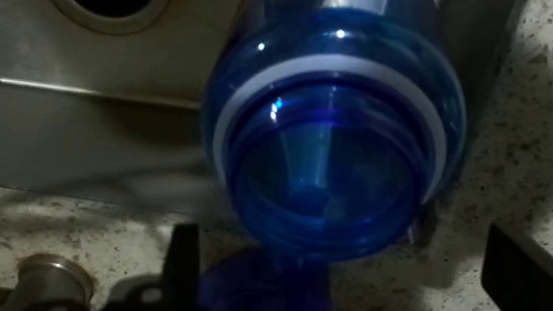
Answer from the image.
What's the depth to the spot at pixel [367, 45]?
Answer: 6.4 in
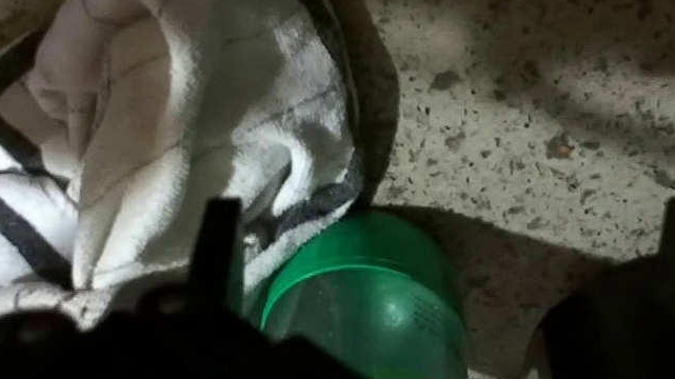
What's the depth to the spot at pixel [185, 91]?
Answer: 9.9 in
